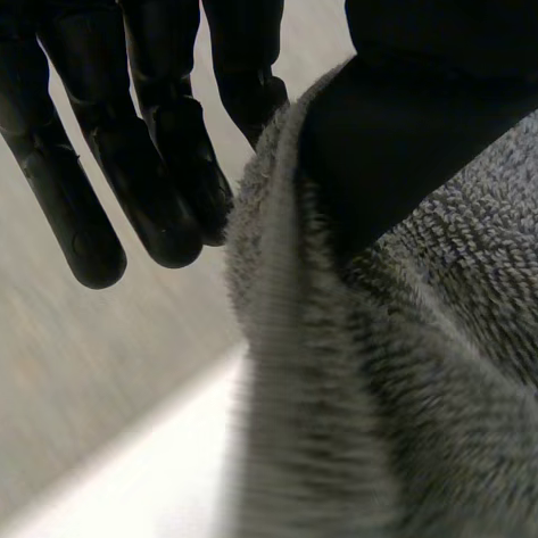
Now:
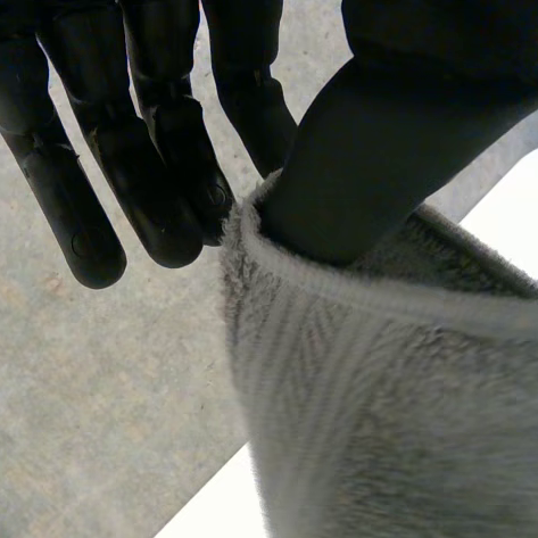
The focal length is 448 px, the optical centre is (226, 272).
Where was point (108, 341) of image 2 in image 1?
[4, 253]
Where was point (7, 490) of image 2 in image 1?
out of view
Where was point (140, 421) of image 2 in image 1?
[34, 367]
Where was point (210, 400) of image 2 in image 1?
[134, 353]
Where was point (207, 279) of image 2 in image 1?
hidden
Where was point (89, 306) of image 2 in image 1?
out of view
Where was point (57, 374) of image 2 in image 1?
out of view
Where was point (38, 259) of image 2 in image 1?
out of view
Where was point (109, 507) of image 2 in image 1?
out of view
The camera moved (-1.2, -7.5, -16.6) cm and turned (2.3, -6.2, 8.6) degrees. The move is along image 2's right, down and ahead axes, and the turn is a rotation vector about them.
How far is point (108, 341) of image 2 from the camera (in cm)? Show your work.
Match in image 1: (4, 253)
Lens distortion: small
With the camera's turn undone = (4, 253) rotated by (-2.3, 6.2, -8.6) degrees = (62, 300)
Disparity in x = 62 - 108 = -46 px
Pixels from centre = 62 - 226 = -164 px
Depth = (focal length * move right - pixels from centre * move ahead) / disparity = (448 * (-1.2) - (-164) * (-16.6)) / (-46) = (-537.6 - 2722.4) / (-46) = -3260 / (-46) = 70.9 cm
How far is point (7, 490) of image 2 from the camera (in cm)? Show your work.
Match in image 1: out of view, so can't triangulate
Depth by eye ~ 66.0 cm
